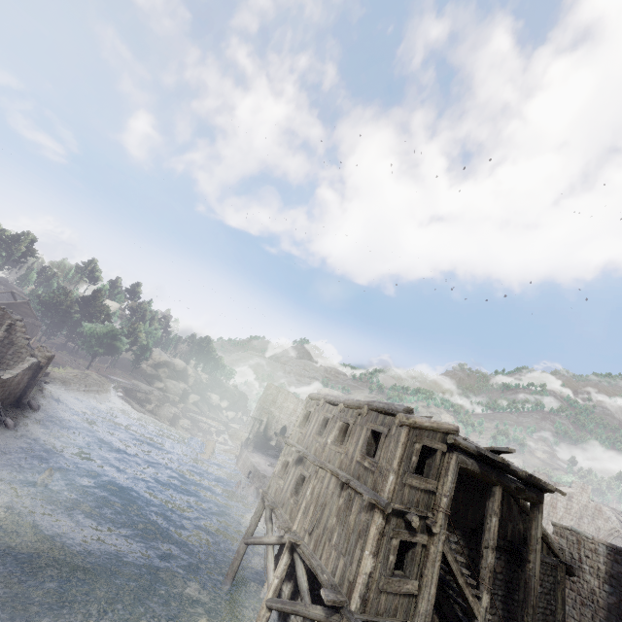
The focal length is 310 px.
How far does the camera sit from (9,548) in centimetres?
1263

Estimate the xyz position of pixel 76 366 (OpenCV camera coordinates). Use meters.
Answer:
(-46.01, 10.96, 60.97)

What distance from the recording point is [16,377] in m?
25.0

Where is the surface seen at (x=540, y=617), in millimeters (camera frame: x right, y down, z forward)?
(9816, 13094, 13281)

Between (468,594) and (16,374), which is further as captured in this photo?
(16,374)

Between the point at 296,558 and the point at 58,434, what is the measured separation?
1022 inches

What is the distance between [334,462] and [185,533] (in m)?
13.8

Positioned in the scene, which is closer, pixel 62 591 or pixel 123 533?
pixel 62 591

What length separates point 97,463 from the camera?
2528 cm

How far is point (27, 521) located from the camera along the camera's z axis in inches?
582

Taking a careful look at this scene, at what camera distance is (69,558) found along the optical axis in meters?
13.6

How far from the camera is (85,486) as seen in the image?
20.6 metres

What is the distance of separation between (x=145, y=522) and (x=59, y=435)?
45.5 ft

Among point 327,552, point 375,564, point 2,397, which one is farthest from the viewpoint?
point 2,397

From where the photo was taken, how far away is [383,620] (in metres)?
8.52

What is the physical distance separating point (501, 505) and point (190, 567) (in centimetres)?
1578

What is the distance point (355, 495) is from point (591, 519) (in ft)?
142

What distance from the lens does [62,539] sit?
14578 millimetres

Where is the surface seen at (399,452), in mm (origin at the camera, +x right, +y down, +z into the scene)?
(2859, 4547, 10000)

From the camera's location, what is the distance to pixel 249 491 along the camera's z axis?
32312 mm

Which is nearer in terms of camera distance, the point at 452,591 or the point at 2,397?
the point at 452,591

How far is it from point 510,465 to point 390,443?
4.21m

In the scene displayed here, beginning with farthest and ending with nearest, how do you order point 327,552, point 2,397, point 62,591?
1. point 2,397
2. point 62,591
3. point 327,552
